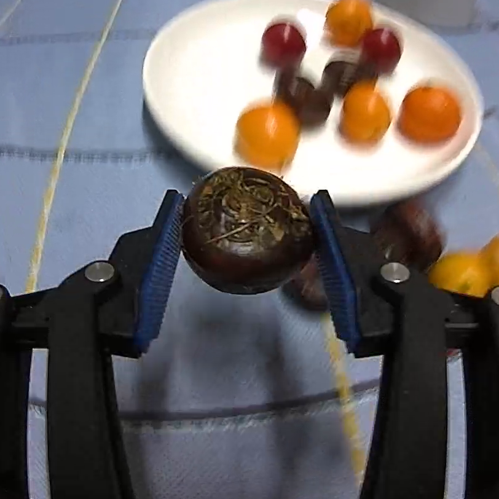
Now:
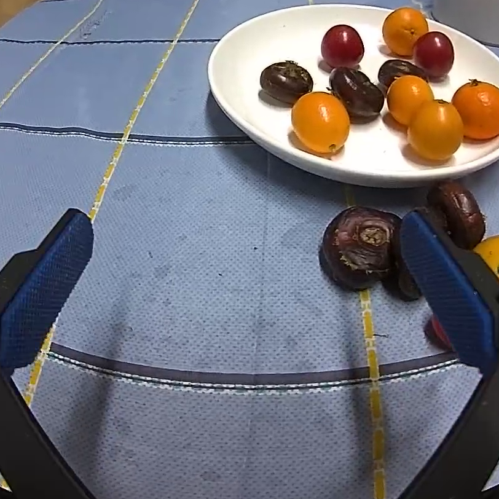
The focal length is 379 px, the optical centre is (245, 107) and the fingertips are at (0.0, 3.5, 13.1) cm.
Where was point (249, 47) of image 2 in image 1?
[185, 45]
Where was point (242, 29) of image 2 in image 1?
[177, 24]
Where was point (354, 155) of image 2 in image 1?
[301, 167]
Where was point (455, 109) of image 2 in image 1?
[406, 113]
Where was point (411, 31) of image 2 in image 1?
[355, 23]
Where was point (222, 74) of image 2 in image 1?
[158, 78]
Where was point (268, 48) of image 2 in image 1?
[204, 44]
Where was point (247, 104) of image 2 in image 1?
[186, 112]
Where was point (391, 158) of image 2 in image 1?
[340, 170]
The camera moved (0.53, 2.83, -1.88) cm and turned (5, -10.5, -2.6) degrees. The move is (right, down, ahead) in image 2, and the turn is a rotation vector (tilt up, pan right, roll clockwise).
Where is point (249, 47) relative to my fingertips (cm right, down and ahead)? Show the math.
Match in image 1: (185, 45)
Lens distortion: small
With the camera's turn undone = (185, 45) rotated by (-5, 10.5, 2.6) degrees = (257, 78)
Parallax in y = 78 − 47 = 31 px
Pixels from centre = 78 − 107 = -29 px
Depth = (focal length × move down − pixels from centre × move ahead) ÷ parallax = (379 × 2.83 − (-29) × (-1.88)) ÷ 31 = (1072.57 − 54.52) ÷ 31 = 1018.05 ÷ 31 = 32.8 cm
Right of the camera = (x − centre x) × depth ÷ focal length = (249 − 245) × 32.8 ÷ 379 = 0.3 cm
Down from the camera = (y − centre y) × depth ÷ focal length = (47 − 107) × 32.8 ÷ 379 = -5.2 cm
From the fingertips = (right, down, depth) − fingertips = (0.3, -5.2, 32.8) − (0.0, 3.5, 13.1) = (0.3, -8.7, 19.7) cm
Between the fingers? no
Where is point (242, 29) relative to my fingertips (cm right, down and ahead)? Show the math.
Match in image 1: (177, 24)
Lens distortion: small
With the camera's turn undone = (177, 24) rotated by (-5, 10.5, 2.6) degrees = (251, 58)
Parallax in y = 58 − 29 = 29 px
Pixels from centre = 58 − 107 = -49 px
Depth = (focal length × move down − pixels from centre × move ahead) ÷ parallax = (379 × 2.83 − (-49) × (-1.88)) ÷ 29 = (1072.57 − 92.12) ÷ 29 = 980.45 ÷ 29 = 33.8 cm
Right of the camera ≈ -0.3 cm
Down from the camera ≈ -7.1 cm
From the fingertips = (right, down, depth) − fingertips = (-0.3, -7.1, 33.8) − (0.0, 3.5, 13.1) = (-0.3, -10.6, 20.7) cm
Between the fingers? no
